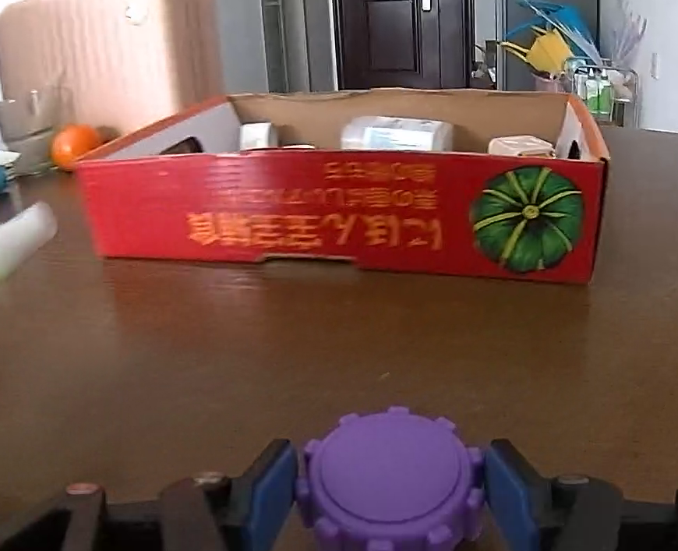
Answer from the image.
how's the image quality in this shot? it's fairly soft and a bit grainy, but the main things are still easy to make out.
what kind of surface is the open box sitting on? a shiny dark brown tabletop
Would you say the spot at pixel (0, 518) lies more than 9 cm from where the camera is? Yes
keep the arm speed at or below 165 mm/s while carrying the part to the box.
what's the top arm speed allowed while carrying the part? 165 mm/s
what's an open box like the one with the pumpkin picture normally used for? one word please storage
